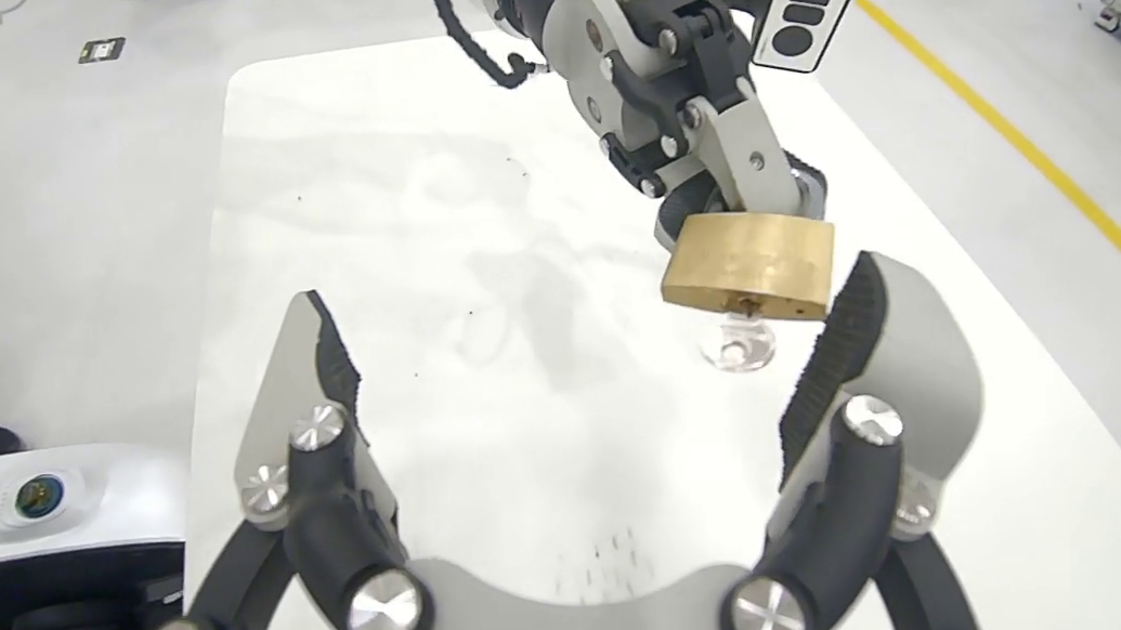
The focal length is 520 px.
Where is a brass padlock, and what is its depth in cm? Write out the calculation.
Location: (731, 263)
Edge pixels: (673, 254), (831, 273)
Apparent span = sqrt((831 - 673)^2 + (273 - 254)^2) = 159 px
Actual span ≈ 4.5 cm
Depth = focal length * actual span / apparent span = 520 * 4.5 / 159 = 14.7 cm
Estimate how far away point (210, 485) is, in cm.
29.4
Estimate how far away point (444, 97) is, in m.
0.518
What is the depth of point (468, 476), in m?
0.306
